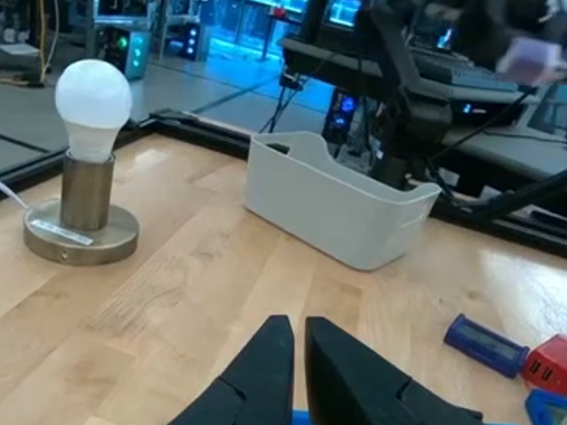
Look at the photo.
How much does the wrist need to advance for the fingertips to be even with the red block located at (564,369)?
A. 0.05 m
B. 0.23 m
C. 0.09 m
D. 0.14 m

B.

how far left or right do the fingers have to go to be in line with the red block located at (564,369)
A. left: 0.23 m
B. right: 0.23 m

B.

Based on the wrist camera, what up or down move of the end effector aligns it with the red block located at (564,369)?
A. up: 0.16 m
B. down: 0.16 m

B.

